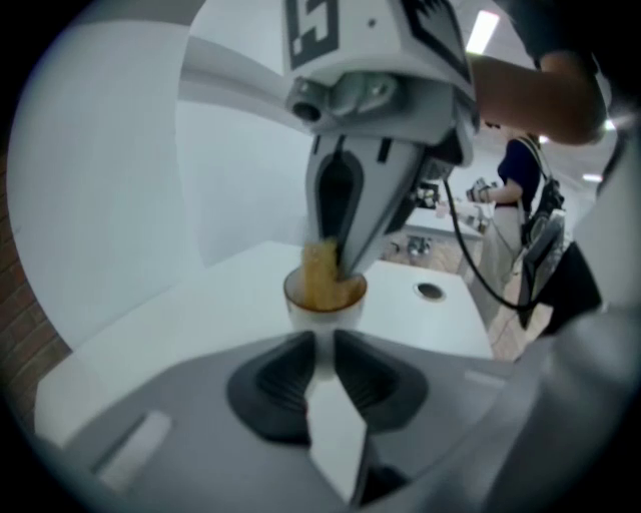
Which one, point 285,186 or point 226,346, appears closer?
point 226,346

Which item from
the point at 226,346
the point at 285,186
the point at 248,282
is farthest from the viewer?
the point at 285,186

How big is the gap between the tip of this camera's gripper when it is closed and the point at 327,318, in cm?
0.9

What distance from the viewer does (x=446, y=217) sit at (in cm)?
97.7

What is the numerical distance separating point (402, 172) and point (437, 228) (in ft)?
3.009

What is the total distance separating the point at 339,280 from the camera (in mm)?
108

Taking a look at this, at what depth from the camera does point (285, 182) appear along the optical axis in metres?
0.817

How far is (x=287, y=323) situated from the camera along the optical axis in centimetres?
20.9

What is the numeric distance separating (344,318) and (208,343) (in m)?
0.196

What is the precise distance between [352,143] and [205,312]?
0.309 metres

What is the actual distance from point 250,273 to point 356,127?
0.348 meters

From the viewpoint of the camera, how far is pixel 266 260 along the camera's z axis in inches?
15.75

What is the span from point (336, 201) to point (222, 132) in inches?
26.43

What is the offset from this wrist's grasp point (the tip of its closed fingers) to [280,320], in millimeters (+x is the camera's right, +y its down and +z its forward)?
(-70, 43, 104)

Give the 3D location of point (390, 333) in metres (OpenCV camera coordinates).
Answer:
(0.090, 0.101, 0.177)

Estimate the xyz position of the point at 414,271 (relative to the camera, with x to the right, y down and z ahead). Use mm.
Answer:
(208, 32, 309)

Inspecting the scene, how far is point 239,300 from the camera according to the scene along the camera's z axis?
0.252 meters

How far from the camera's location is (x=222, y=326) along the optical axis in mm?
195

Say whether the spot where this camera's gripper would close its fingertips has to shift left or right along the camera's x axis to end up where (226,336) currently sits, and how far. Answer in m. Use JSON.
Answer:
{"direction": "left", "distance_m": 0.143}

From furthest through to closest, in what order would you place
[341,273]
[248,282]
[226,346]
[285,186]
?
1. [285,186]
2. [248,282]
3. [226,346]
4. [341,273]

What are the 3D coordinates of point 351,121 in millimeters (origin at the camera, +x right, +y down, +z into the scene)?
(16, -75, 66)

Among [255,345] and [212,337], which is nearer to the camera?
[255,345]

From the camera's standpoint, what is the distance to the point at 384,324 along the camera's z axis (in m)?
0.192

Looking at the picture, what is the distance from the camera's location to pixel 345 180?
112 millimetres

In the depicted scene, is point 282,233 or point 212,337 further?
point 282,233

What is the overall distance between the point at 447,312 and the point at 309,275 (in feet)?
0.784

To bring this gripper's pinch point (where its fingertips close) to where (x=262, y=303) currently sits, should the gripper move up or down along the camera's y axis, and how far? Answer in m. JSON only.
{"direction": "down", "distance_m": 0.028}
